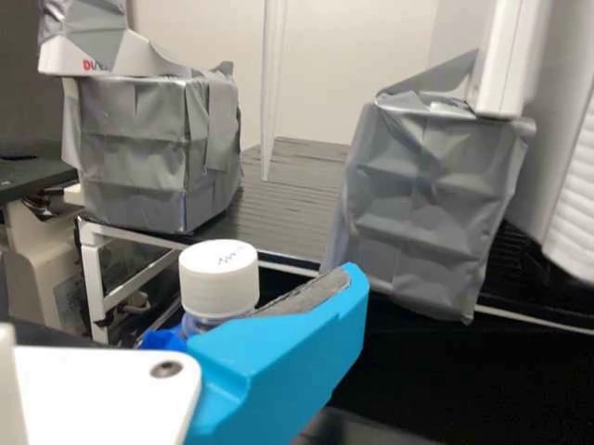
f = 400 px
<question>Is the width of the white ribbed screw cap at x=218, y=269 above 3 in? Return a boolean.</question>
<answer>false</answer>
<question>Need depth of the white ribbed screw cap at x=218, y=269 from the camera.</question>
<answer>0.189 m</answer>
